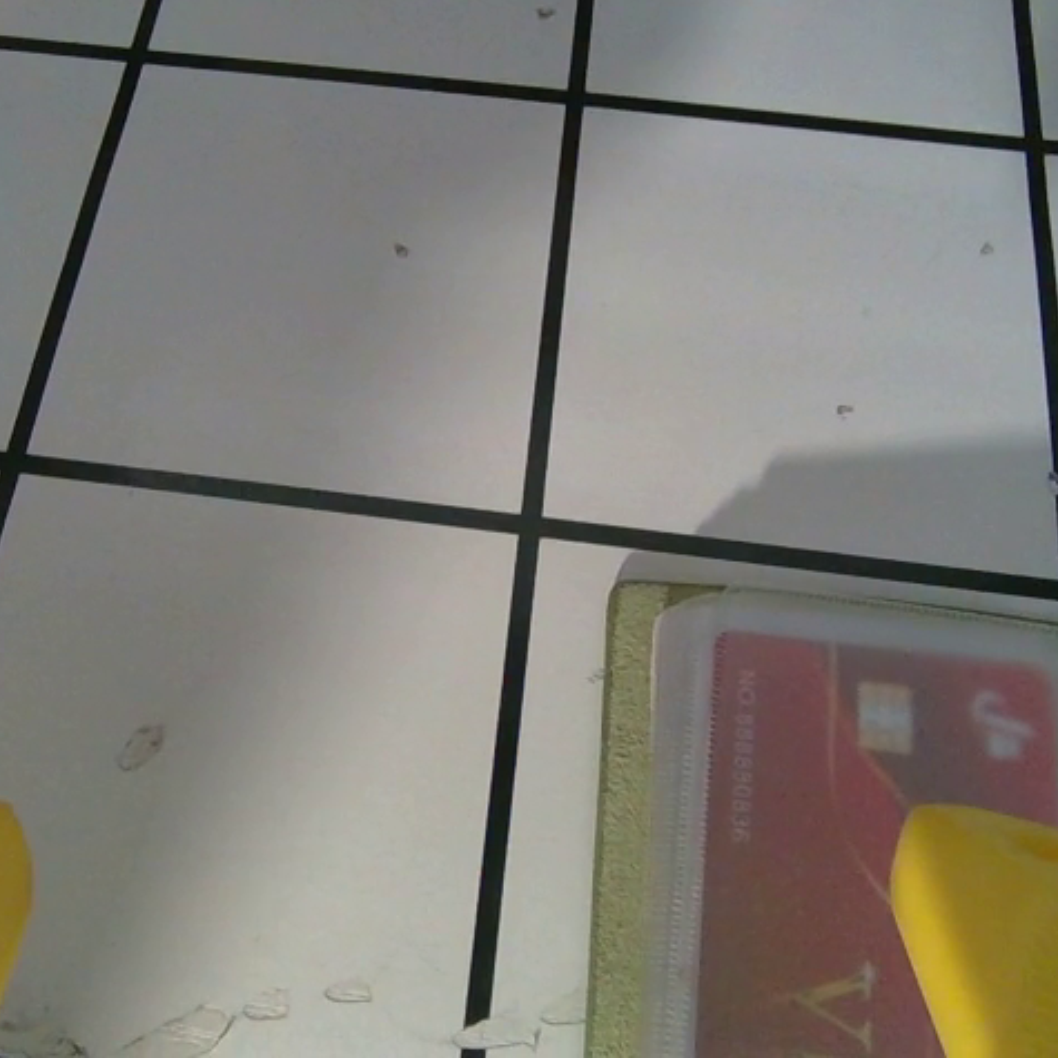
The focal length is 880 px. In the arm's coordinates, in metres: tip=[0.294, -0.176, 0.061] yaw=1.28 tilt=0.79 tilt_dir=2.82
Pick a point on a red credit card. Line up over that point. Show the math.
Red credit card: at (834, 736)
Going straight down, the gripper lands at: (446, 840)
Offset right in the image ≈ 0.062 m
Offset up in the image ≈ 0.015 m
Image right, in the arm's axes = (cos(yaw), sin(yaw)) = (cos(1.28), sin(1.28)) = (0.287, 0.958)
Image up, in the arm's axes = (-sin(yaw), cos(yaw)) = (-0.958, 0.287)
Move = offset right × image right + offset up × image up = 0.062 × (0.287, 0.958) + 0.015 × (-0.958, 0.287) = (0.003, 0.064) m
Target = tip + move = (0.294, -0.176) + (0.003, 0.064) = (0.297, -0.112) m
Distance to move = √(0.003² + 0.064²) = 0.064 m
Lined up to begin with (within 0.02 m)? 0.064 ≥ 0.02, so no
